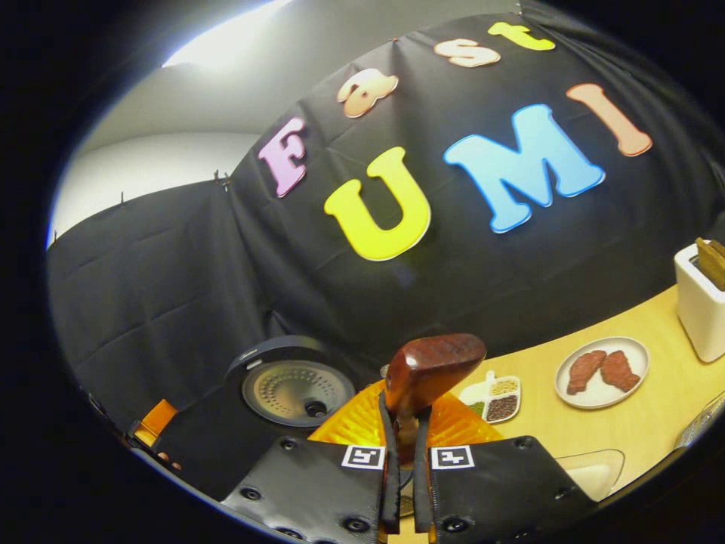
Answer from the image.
please estimate depth for the surface at (x=504, y=165) 49.9 cm
Between the surface at (x=291, y=339) and the surface at (x=227, y=355), what's the distance? 73.5 cm
Looking at this photo, is the surface at (x=258, y=146) or the surface at (x=245, y=401) farther from where the picture was taken? The surface at (x=258, y=146)
Does the surface at (x=409, y=308) appear closer to the camera than the surface at (x=552, y=133) in this picture? Return a boolean. False
